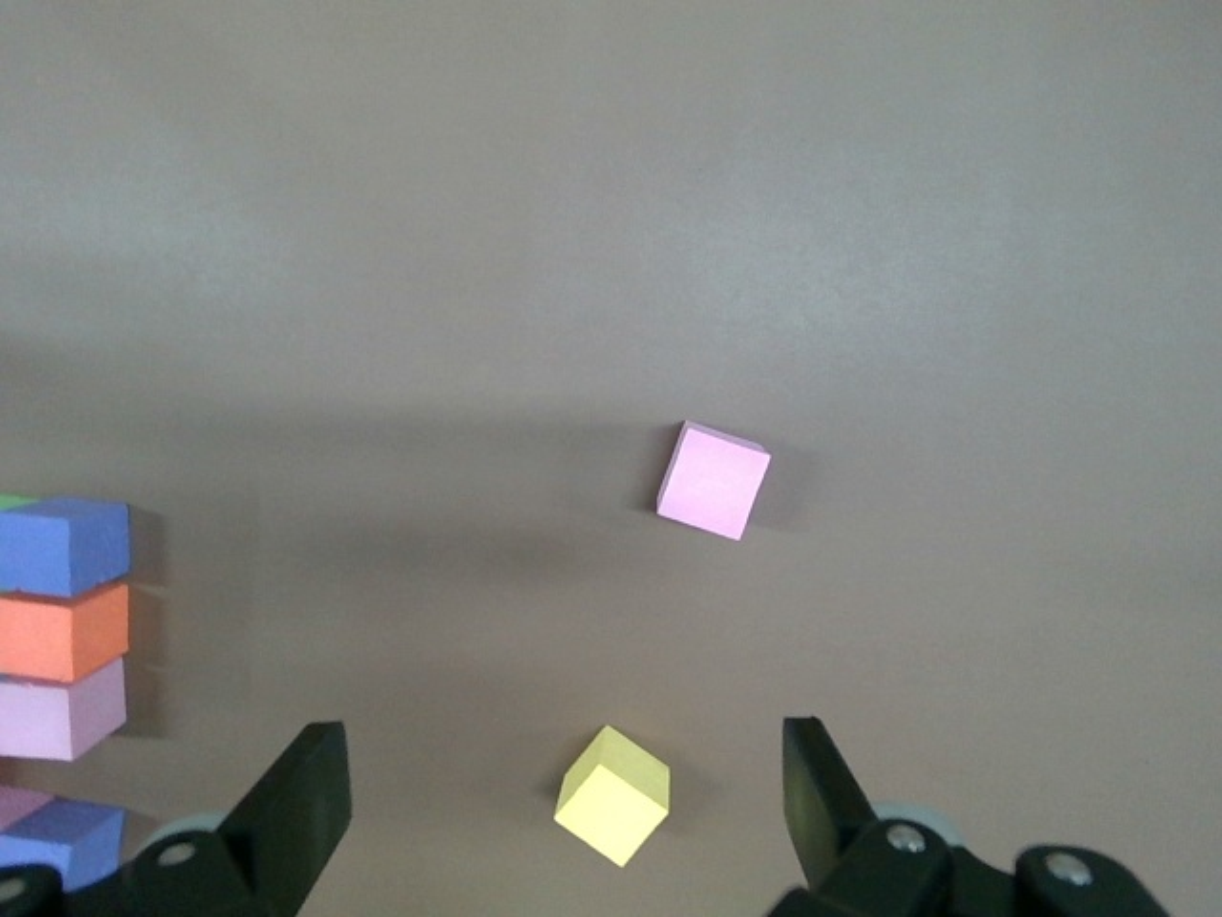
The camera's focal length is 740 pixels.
| the pink block at x=715, y=476 breadth | 60 millimetres |
| the pink block at x=715, y=476 distance from the yellow cube at x=613, y=803 | 254 millimetres |
